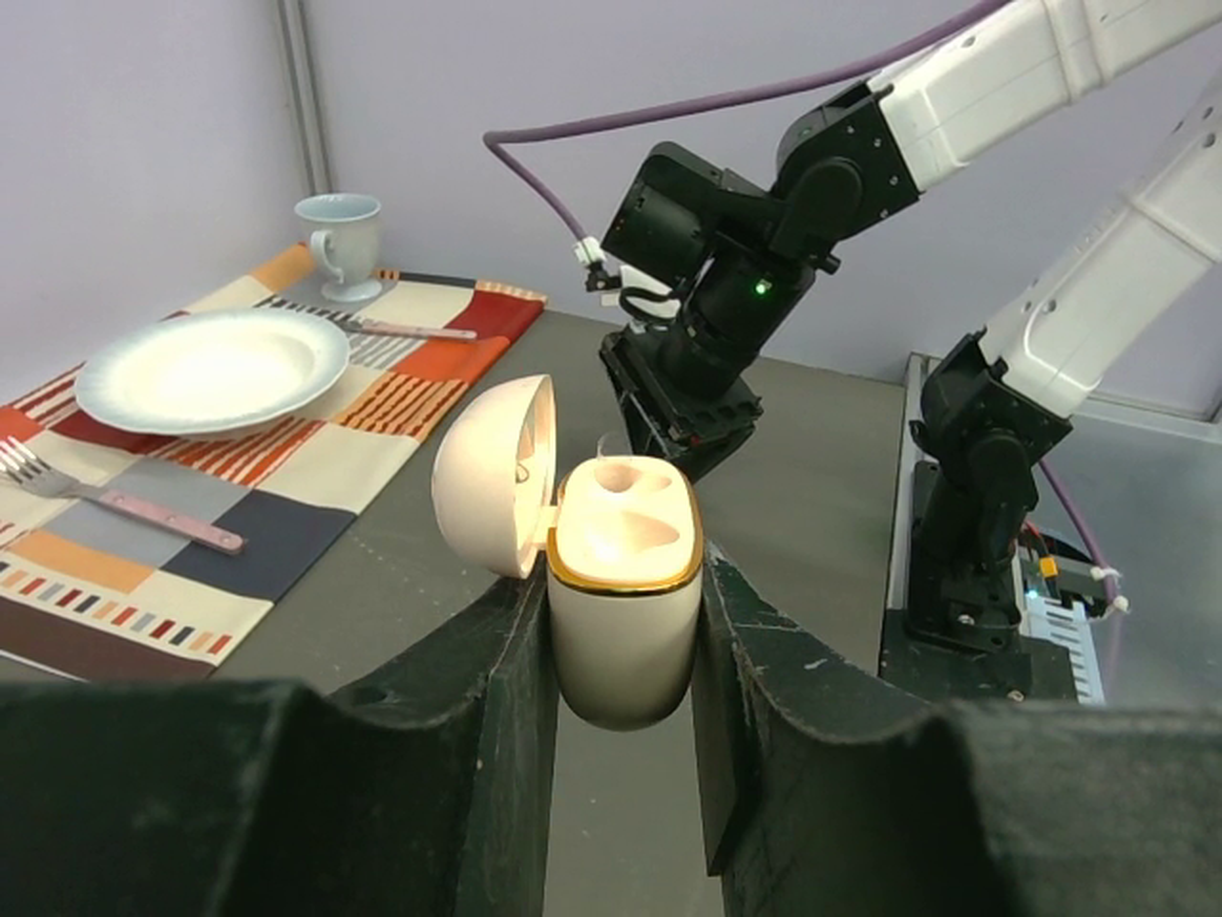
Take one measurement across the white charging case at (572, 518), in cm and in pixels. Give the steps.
Real size ≈ 5.2 cm
Edges: (480, 395), (690, 675)
Apparent size = √((690 − 480)² + (675 − 395)²) = 350 px
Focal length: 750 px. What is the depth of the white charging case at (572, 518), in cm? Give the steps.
Depth = focal length × real size / apparent size = 750 × 5.2 / 350 = 11.1 cm
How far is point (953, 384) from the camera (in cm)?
46.5
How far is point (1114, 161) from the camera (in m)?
0.638
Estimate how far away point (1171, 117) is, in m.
0.610
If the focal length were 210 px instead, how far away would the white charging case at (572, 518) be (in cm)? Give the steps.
Depth = focal length × real size / apparent size = 210 × 5.2 / 350 = 3.1 cm
